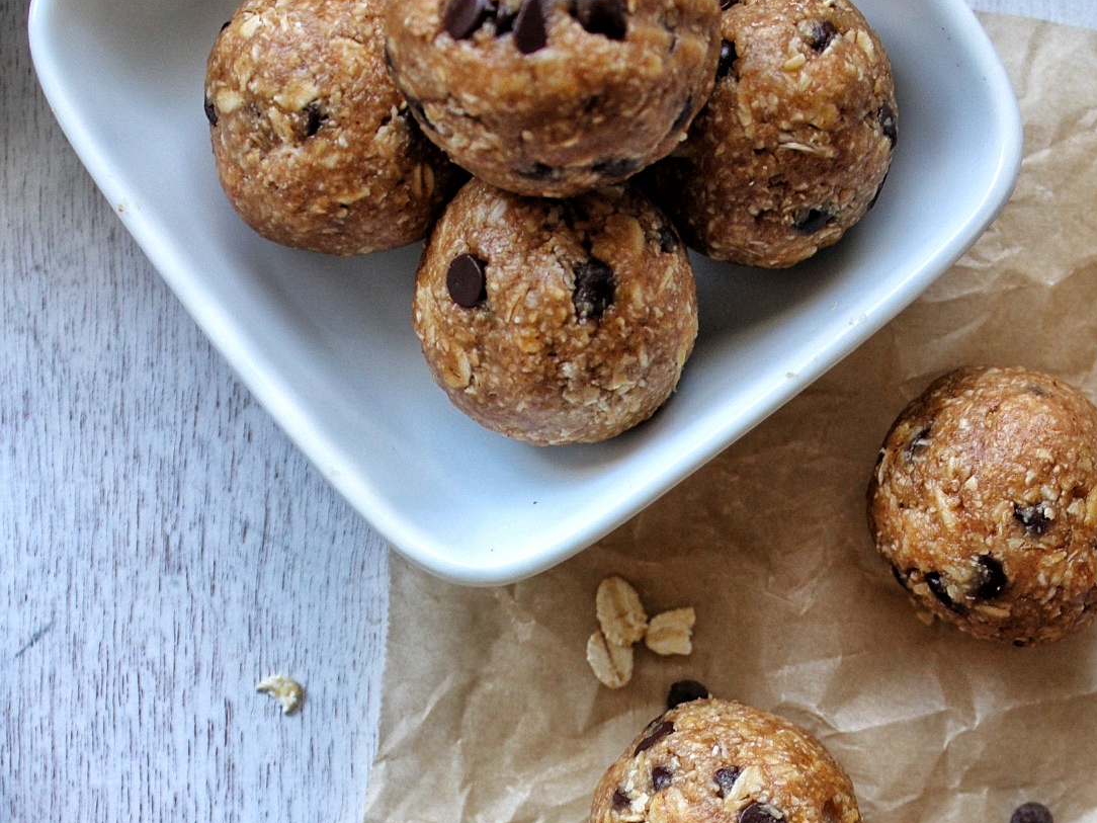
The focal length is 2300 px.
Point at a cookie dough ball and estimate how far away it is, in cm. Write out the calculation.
Pixel: (555, 37)
Endpoints: (388, 27), (719, 53)
Span in pixels = √((719 − 388)² + (53 − 27)²) = 332 px
Actual span ≈ 4.1 cm
Distance = focal length × actual span ÷ span in pixels = 2300 × 4.1 ÷ 332 = 28.4 cm
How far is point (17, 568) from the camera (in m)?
0.38
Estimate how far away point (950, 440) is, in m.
0.34
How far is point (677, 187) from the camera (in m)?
0.32
